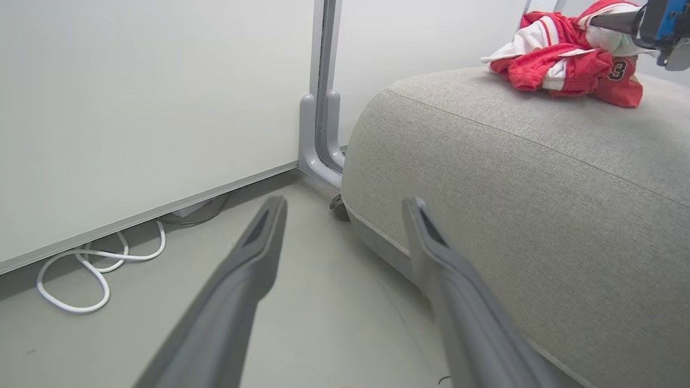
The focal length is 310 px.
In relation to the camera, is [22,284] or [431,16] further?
[431,16]

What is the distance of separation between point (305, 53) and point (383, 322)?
536 mm

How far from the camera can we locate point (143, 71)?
17.34 inches

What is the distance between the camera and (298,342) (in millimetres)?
465

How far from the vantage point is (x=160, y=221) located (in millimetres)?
631

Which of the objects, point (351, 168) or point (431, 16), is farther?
point (431, 16)

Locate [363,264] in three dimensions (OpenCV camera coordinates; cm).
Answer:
(3.7, 13.8, 60.4)

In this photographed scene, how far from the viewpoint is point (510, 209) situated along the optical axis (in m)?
0.331

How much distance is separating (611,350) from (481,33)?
1092 millimetres

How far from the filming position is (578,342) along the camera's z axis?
0.313 metres

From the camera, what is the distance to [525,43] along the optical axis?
390mm

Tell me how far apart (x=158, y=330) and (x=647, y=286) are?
1.941ft

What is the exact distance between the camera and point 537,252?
1.048 feet

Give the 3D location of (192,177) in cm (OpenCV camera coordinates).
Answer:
(-28.8, -3.2, 58.2)

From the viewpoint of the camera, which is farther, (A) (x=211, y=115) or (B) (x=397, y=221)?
(A) (x=211, y=115)

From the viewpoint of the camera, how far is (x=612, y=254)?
0.271 m

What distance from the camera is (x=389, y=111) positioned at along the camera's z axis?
439 millimetres

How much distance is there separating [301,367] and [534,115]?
44.7cm

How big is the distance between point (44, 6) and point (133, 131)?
183 millimetres

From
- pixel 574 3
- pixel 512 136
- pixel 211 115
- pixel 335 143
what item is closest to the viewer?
pixel 512 136

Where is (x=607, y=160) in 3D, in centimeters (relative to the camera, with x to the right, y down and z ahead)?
(25.6, -3.3, 28.4)

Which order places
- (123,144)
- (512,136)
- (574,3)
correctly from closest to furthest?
1. (512,136)
2. (123,144)
3. (574,3)

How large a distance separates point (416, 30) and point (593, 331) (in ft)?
2.603
